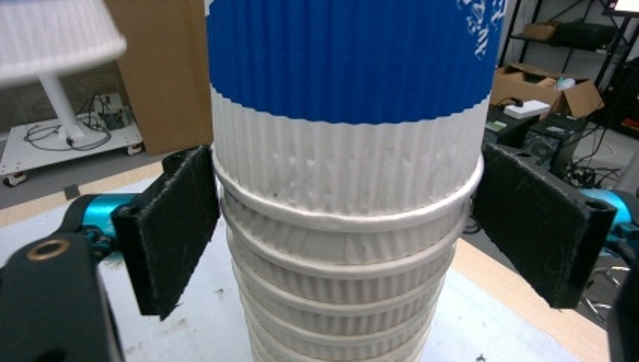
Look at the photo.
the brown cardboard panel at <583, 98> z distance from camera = 2104 millimetres
